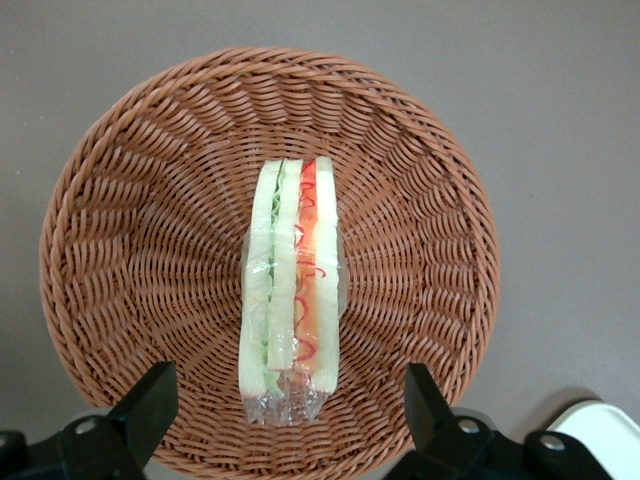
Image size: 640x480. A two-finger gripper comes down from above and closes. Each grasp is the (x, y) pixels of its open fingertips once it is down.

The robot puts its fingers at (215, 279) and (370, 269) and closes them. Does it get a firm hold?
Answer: Yes

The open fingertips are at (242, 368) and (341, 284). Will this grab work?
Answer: No

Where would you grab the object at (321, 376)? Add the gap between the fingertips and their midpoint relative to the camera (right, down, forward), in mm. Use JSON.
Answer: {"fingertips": [[223, 280], [362, 268]], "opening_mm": 77, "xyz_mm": [-17, 16, 214]}

